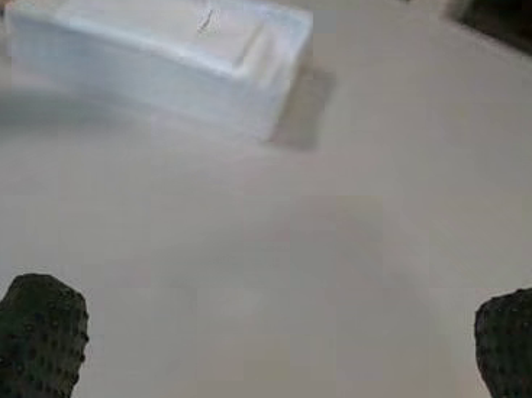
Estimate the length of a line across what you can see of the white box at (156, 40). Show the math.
Actual span ≈ 15.4 cm
Edges: (12, 2), (295, 78)
Apparent span = √((295 - 12)² + (78 - 2)²) = 293 px
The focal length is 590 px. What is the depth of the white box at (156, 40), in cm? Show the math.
Distance from the camera = focal length × actual span / apparent span = 590 × 15.4 / 293 = 31.0 cm
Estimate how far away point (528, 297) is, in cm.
8.8
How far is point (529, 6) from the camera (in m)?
0.913
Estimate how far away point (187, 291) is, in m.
0.220
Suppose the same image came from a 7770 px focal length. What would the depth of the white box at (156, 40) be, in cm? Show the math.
Distance from the camera = focal length × actual span / apparent span = 7770 × 15.4 / 293 = 408.4 cm
